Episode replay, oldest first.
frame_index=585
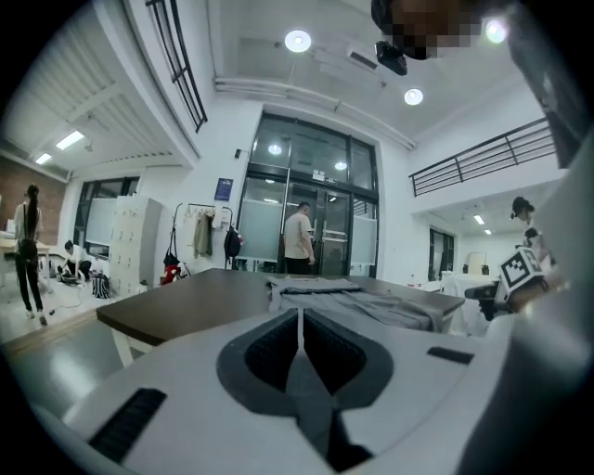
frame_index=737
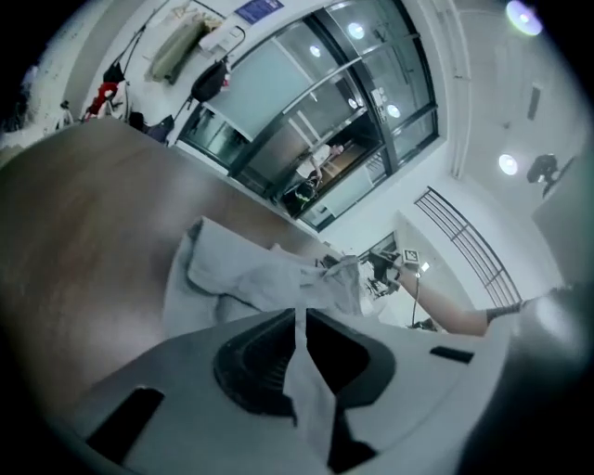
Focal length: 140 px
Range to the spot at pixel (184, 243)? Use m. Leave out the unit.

0.15

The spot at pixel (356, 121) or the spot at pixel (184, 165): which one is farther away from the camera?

spot at pixel (356, 121)

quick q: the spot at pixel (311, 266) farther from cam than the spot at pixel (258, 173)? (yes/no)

no

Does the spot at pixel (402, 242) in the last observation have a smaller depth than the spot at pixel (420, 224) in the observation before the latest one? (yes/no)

no

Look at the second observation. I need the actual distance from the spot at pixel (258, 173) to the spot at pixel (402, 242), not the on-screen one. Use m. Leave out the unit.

6.43

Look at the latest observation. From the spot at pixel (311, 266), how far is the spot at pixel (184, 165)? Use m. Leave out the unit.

0.40

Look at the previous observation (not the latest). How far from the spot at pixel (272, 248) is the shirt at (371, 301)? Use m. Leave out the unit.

2.56

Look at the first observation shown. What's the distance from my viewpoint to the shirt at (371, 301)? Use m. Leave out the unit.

0.43

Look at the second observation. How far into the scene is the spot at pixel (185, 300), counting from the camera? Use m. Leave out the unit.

0.11

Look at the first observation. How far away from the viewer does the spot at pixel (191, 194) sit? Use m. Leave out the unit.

2.20

